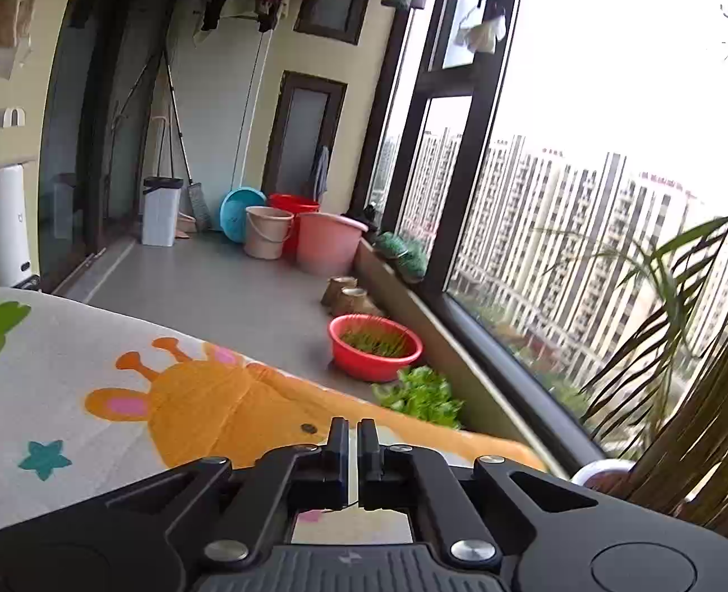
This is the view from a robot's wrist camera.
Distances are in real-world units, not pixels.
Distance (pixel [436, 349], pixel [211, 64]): 2.25 metres
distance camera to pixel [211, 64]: 2.29 metres
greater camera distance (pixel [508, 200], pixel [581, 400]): Pixel [508, 200]
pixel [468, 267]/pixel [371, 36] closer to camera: Pixel [468, 267]
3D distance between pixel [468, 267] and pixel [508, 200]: 0.33 metres
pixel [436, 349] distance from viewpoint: 1.46 metres
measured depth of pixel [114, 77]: 1.48 metres
